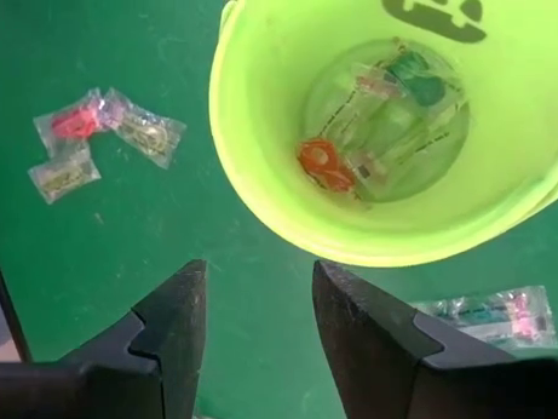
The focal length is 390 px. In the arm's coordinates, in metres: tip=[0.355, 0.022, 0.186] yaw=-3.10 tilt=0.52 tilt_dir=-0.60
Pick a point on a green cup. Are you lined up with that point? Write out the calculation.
Green cup: pixel (521, 47)
Where the gripper would land: (322, 249)
Offset right in the image ≈ 0.078 m
Offset up in the image ≈ 0.088 m
Image right, in the arm's axes = (cos(yaw), sin(yaw)) = (cos(-3.10), sin(-3.10)) = (-0.999, -0.042)
Image up, in the arm's axes = (-sin(yaw), cos(yaw)) = (0.042, -0.999)
Move = offset right × image right + offset up × image up = 0.078 × (-0.999, -0.042) + 0.088 × (0.042, -0.999) = (-0.074, -0.091) m
Target = tip + move = (0.355, 0.022) + (-0.074, -0.091) = (0.281, -0.069) m
Distance to move = √((-0.074)² + (-0.091)²) = 0.117 m
Lined up (within 0.02 m)? 0.117 ≥ 0.02, so no
